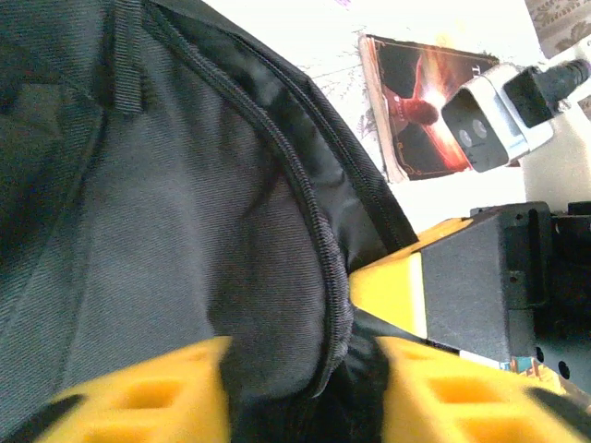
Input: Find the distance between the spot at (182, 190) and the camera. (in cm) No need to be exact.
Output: 16
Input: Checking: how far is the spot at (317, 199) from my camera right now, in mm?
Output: 169
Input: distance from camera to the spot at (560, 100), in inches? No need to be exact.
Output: 6
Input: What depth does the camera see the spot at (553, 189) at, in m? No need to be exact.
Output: 0.16
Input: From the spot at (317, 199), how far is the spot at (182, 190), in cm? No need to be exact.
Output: 6
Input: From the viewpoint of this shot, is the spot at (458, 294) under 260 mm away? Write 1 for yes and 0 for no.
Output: 1
